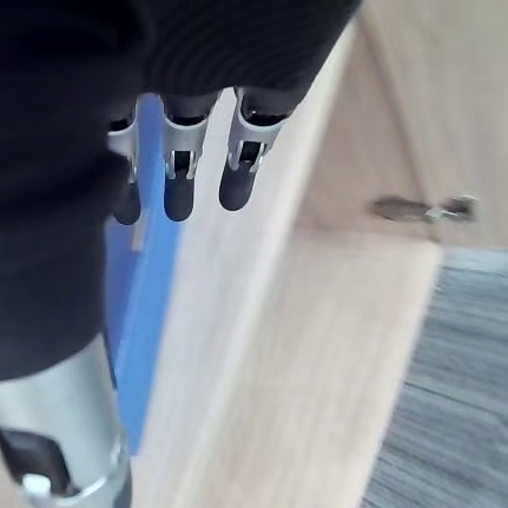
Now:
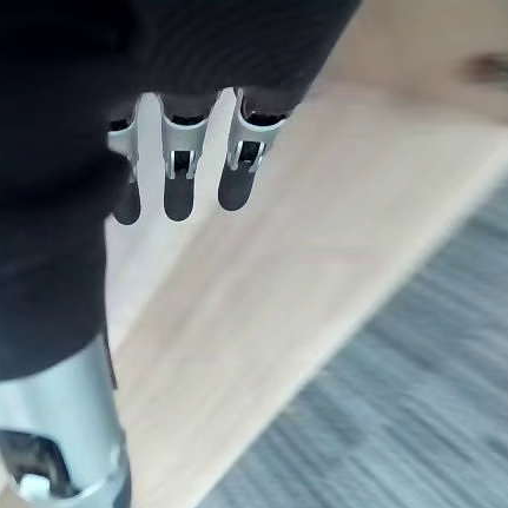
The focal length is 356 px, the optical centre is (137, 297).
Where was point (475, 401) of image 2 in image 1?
out of view
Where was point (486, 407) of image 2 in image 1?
out of view
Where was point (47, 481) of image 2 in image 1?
on the gripper
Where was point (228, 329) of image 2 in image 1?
[253, 482]
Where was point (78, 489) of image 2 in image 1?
on the gripper
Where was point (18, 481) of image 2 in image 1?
on the gripper
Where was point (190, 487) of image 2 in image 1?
out of view
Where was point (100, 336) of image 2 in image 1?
on the gripper
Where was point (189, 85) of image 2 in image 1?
on the gripper
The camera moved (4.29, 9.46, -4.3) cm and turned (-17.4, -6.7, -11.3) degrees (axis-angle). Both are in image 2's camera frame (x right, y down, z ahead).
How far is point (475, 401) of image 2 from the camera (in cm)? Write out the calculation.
In image 1: out of view, so can't triangulate
Estimated depth ≈ 45.5 cm
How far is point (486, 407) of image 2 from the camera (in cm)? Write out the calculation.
In image 1: out of view, so can't triangulate
Estimated depth ≈ 44.6 cm
